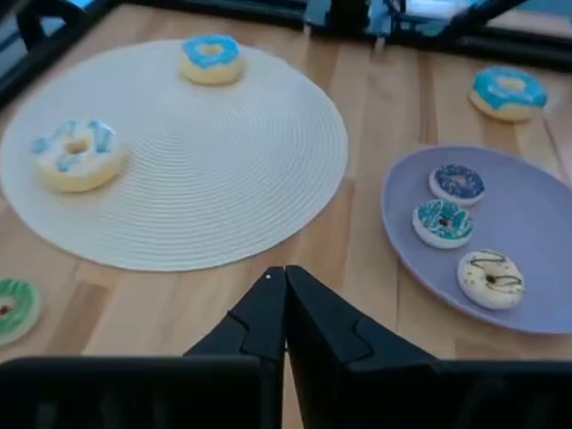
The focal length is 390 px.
Q: Camera distance of the surface at 526,204?
A: 15.1in.
Q: How far off is the surface at 92,228 from whoever took this picture?
A: It's 12.7in away.
Q: Distance between the surface at 391,130 and the surface at 227,38 please
A: Around 9.4in.
Q: depth of the surface at 227,38
A: I'd estimate 19.4in.
Q: Given 10in, is the surface at 243,160 nearer the camera than that?
A: No.
Q: Any idea how far the surface at 243,160 is from the surface at 92,228?
A: ~6.3in
Q: Could you tell me how far apart the surface at 424,368 and the surface at 12,61 really are?
A: 22.9in
Q: Is the surface at 12,61 further back in the scene than the surface at 424,368?
A: Yes.
